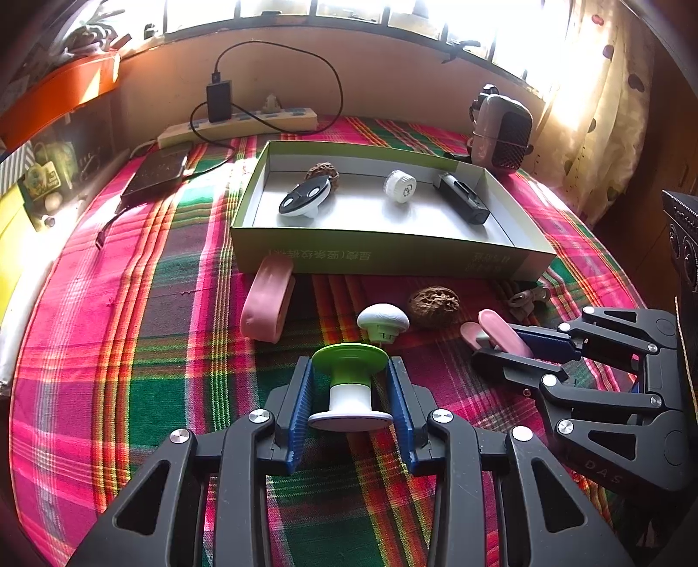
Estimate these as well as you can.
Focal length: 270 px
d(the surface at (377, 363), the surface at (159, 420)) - 11.1 centimeters.
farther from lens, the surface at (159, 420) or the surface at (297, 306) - The surface at (297, 306).
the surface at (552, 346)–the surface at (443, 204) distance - 17.8 centimeters.
